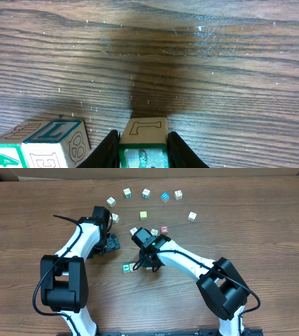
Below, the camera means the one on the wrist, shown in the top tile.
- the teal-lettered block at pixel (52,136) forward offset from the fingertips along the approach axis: 0.9 centimetres
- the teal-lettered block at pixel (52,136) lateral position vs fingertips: left by 6.8 centimetres
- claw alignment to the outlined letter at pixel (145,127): left by 0.2 centimetres, up by 0.3 centimetres
